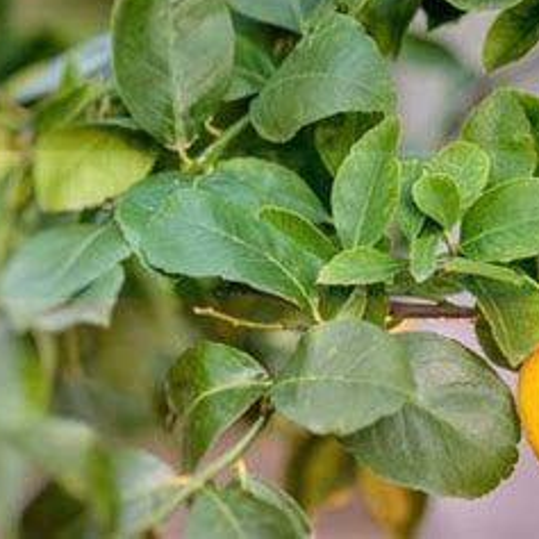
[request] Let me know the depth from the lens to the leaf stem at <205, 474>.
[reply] 106.5 cm
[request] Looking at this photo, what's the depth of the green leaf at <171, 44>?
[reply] 121.1 cm
